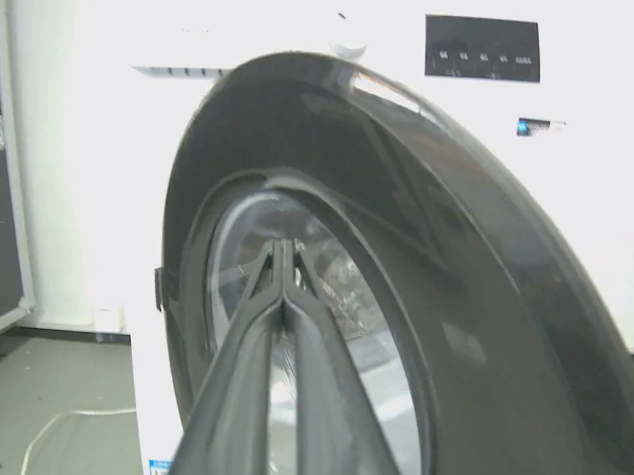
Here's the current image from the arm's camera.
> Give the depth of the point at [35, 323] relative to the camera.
The depth is 104.4 centimeters.
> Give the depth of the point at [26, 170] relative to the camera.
The depth is 91.3 centimeters.
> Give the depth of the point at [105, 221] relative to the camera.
The depth is 97.0 centimeters.
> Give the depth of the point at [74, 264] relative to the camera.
The depth is 99.8 centimeters.
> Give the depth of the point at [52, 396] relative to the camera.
The depth is 82.5 centimeters.
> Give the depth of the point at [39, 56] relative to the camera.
The depth is 83.4 centimeters.
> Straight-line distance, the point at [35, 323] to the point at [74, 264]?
About 29.0 centimeters apart.
